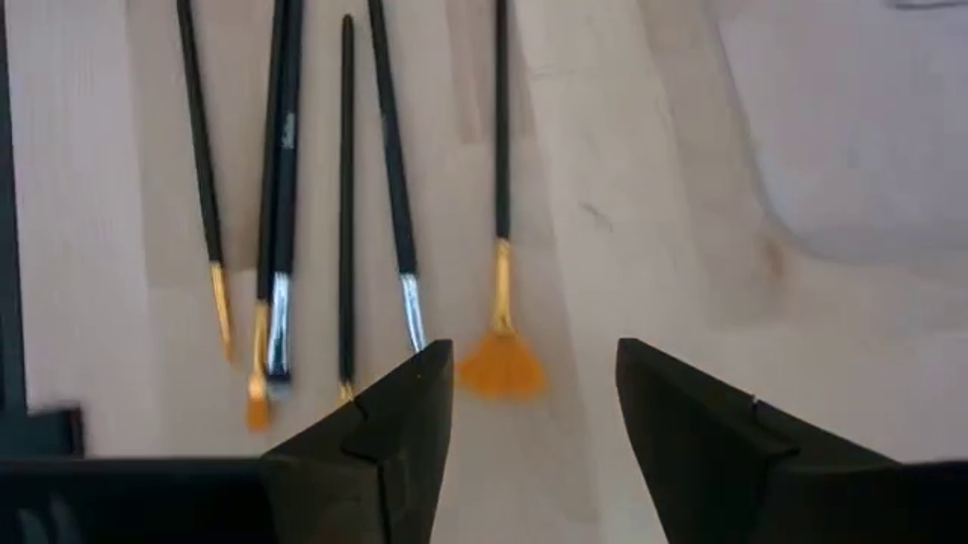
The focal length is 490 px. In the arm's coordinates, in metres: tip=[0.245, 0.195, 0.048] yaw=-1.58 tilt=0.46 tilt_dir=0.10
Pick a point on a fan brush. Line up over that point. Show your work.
Fan brush: pixel (499, 360)
Going straight down, the gripper lands at: (526, 347)
Offset right in the image ≈ -0.009 m
Offset up in the image ≈ -0.004 m
Image right, in the arm's axes = (cos(yaw), sin(yaw)) = (cos(-1.58), sin(-1.58)) = (-0.009, -1.000)
Image up, in the arm's axes = (-sin(yaw), cos(yaw)) = (1.000, -0.009)
Move = offset right * image right + offset up * image up = -0.009 * (-0.009, -1.000) + (-0.004) * (1.000, -0.009) = (-0.004, 0.009) m
Goal = tip + move = (0.245, 0.195) + (-0.004, 0.009) = (0.241, 0.204) m
Length of the move = sqrt((-0.004)^2 + 0.009^2) = 0.010 m
Lined up already (within 0.02 m)? 0.010 < 0.02, so yes
